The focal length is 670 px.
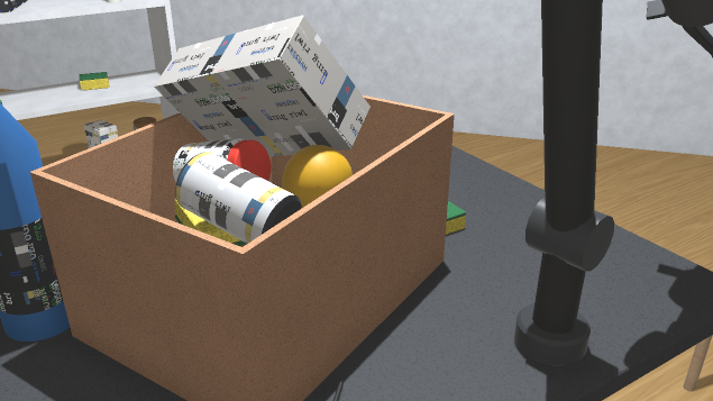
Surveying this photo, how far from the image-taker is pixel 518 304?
0.863 metres

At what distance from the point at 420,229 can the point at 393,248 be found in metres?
0.068

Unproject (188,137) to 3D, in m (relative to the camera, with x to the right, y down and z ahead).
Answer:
(-0.221, -0.082, 0.876)

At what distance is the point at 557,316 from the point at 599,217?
0.127 meters

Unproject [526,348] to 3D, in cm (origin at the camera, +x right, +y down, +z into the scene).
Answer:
(19.3, 17.0, 76.7)

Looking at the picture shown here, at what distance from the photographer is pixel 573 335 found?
754mm

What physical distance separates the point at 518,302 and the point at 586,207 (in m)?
0.230

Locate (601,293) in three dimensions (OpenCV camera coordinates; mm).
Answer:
(321, 123, 885)

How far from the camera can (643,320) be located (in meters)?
0.835

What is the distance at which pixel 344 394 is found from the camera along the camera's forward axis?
0.718m

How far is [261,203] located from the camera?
0.649 m

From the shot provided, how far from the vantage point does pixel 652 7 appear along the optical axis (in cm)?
81.5

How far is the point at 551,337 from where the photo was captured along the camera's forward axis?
750mm

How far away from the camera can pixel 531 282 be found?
0.908 meters

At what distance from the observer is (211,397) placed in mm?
677
